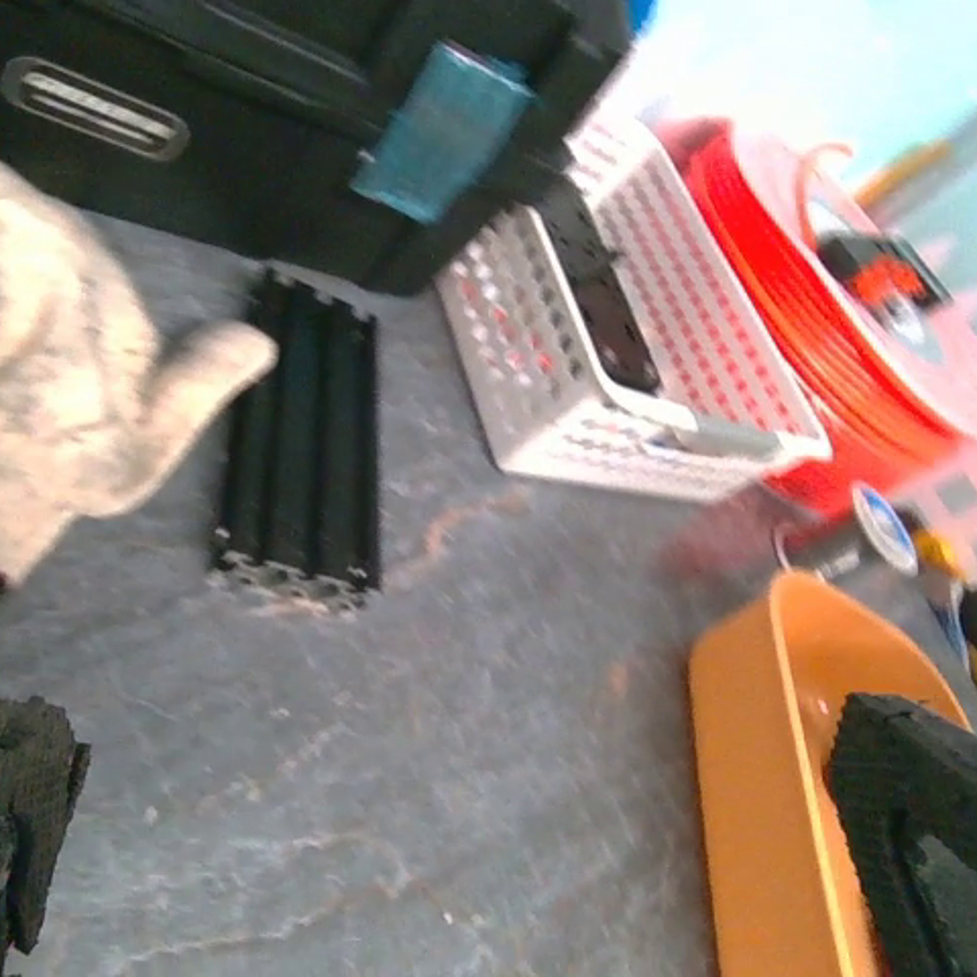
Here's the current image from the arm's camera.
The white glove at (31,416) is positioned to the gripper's left.
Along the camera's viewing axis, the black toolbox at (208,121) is 31.2 cm out.
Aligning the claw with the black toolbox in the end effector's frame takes 10.3 cm left and 7.1 cm up.
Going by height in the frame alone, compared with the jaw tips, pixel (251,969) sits lower.
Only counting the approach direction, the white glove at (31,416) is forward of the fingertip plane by 16.6 cm.
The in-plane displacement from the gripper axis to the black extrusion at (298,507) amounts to 6.2 cm left and 6.0 cm down.
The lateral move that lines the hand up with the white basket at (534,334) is 3.3 cm right.
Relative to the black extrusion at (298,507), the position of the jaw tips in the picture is lower.
